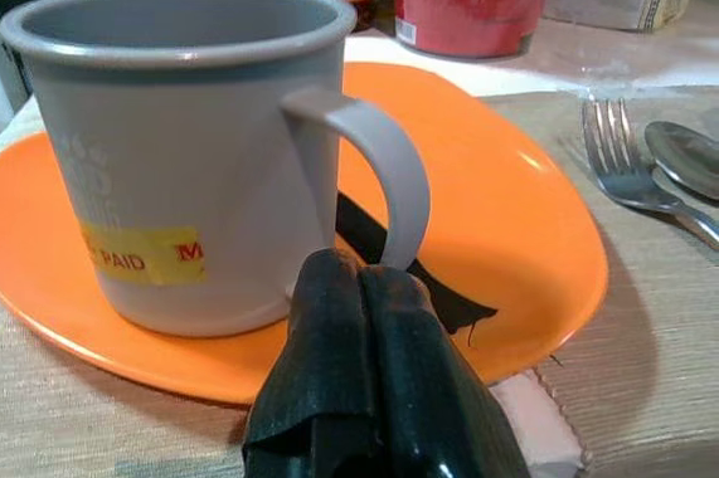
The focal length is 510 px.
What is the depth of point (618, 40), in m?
0.414
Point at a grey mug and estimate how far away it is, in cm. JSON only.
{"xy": [184, 152], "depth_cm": 11.6}
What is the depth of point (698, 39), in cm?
40.8
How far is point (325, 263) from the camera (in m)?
0.105
